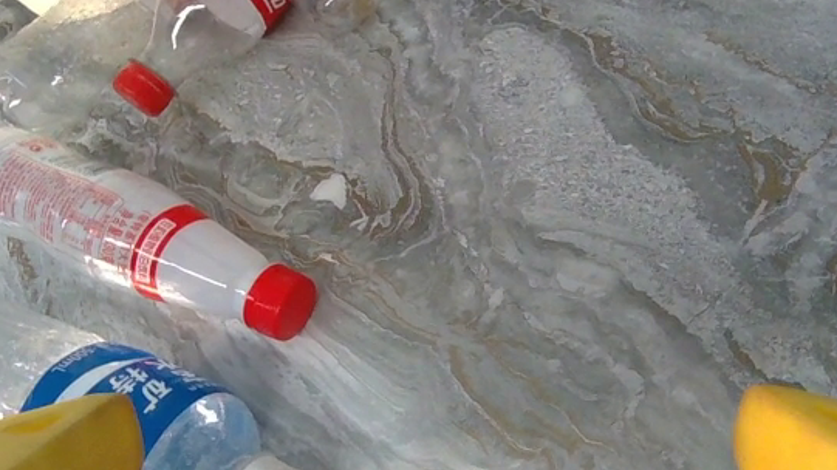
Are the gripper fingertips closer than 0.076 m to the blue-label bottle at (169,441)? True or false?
False
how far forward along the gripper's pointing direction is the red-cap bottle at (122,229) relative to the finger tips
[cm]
16.6 cm
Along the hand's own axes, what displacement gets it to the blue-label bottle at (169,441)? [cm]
Left by 9.0 cm; down by 9.1 cm; forward by 7.9 cm
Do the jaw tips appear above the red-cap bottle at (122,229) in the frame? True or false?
False
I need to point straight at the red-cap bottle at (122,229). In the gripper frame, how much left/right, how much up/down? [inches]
Left by 5.4 in; down by 2.3 in
